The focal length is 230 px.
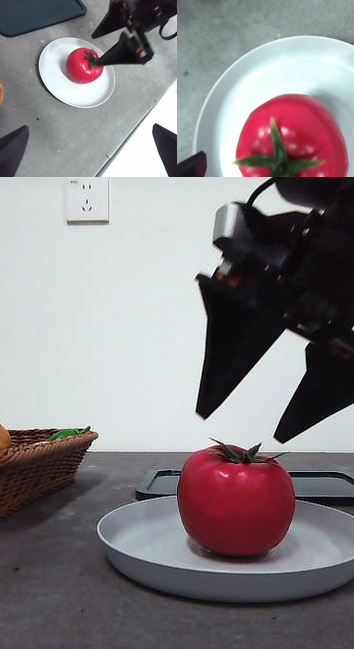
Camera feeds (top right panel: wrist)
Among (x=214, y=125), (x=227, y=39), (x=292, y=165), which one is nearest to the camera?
(x=292, y=165)

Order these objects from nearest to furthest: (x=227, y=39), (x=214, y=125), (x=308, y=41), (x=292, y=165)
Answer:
(x=292, y=165)
(x=308, y=41)
(x=214, y=125)
(x=227, y=39)

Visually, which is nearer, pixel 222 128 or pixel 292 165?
pixel 292 165

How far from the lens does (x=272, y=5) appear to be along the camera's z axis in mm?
238

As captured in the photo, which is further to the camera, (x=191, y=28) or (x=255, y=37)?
(x=191, y=28)

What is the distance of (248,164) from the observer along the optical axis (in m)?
0.141

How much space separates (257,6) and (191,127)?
13.7 cm

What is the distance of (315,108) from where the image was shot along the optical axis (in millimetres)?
147

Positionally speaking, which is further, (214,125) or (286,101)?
(214,125)

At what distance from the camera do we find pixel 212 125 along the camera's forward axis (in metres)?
0.222

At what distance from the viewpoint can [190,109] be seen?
0.245 m

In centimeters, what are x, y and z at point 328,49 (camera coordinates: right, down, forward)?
(5.4, -3.3, 19.8)

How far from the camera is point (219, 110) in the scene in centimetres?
22.4

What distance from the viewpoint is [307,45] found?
20.4 cm

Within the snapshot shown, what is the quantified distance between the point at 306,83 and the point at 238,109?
6.7cm

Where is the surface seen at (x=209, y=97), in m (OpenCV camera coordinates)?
(-0.051, 0.009, 0.220)

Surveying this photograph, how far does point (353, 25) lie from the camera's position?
0.682 ft

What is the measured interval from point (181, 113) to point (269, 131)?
5.28 inches

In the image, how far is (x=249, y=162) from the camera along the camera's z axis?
0.465 feet

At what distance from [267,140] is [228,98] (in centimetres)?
9.1

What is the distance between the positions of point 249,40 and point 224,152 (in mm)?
111

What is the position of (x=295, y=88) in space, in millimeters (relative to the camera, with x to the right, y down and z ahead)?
(27, 0, 210)

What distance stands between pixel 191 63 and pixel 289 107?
14.6 centimetres
